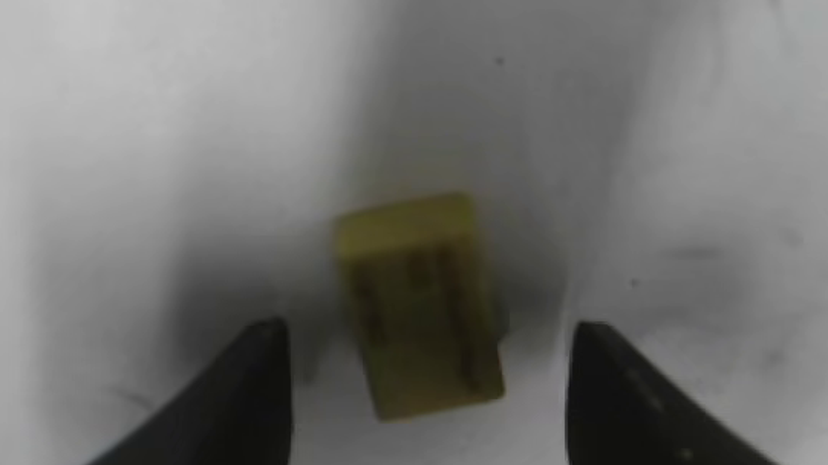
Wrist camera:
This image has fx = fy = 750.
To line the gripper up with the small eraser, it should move 0.1 centimetres to the left and 1.7 centimetres up.
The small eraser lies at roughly 11.3 centimetres from the camera.
